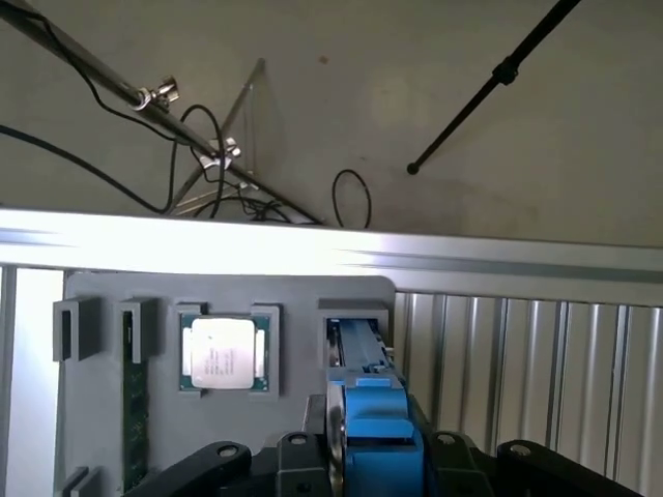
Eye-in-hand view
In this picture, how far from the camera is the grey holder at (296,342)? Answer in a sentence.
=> It's 25.6 centimetres away.
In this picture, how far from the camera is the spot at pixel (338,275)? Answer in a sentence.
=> It's 25.7 centimetres away.
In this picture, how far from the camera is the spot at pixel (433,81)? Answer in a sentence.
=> It's 110.7 centimetres away.
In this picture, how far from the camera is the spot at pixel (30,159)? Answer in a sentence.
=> It's 109.8 centimetres away.
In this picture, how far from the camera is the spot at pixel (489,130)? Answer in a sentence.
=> It's 111.2 centimetres away.
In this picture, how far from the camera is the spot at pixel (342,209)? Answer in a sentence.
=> It's 109.9 centimetres away.
